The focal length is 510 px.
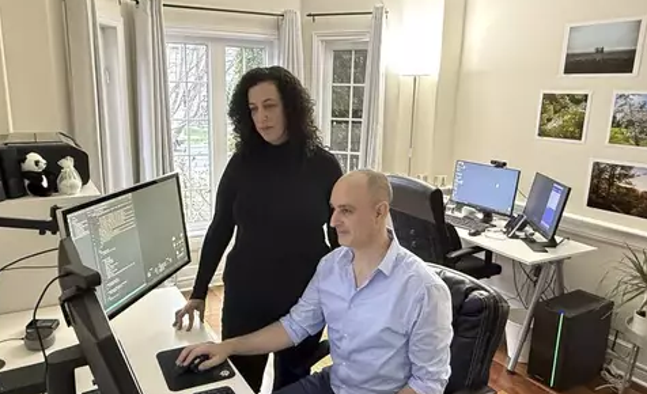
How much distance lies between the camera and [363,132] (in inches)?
163

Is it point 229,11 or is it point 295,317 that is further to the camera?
point 229,11

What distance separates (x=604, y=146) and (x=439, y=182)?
131cm

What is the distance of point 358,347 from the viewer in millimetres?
1496

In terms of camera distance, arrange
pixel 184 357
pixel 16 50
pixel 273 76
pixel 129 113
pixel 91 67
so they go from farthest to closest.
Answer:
1. pixel 129 113
2. pixel 91 67
3. pixel 16 50
4. pixel 273 76
5. pixel 184 357

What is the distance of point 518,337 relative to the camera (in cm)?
315

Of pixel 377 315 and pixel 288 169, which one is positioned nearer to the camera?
pixel 377 315

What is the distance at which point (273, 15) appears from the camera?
4.03 metres

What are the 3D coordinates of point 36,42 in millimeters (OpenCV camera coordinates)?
(-1334, -715, 2324)

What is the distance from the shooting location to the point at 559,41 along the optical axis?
343 centimetres

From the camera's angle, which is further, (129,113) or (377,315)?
(129,113)

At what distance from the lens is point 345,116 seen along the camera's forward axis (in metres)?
4.41

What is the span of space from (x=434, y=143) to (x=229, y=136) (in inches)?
66.1

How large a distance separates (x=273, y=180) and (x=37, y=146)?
988 millimetres

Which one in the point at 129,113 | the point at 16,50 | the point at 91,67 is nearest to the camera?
the point at 16,50

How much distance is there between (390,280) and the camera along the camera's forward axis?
1.47 m

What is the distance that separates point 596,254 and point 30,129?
329 cm

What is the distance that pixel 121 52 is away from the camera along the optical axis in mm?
3420

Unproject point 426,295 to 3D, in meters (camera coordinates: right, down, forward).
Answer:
(0.28, 0.27, 1.42)

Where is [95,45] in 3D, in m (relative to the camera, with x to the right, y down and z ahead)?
(-1.25, -0.83, 2.76)

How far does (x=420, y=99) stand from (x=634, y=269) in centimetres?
193

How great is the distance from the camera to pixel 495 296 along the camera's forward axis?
160 centimetres

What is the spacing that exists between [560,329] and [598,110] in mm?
1359
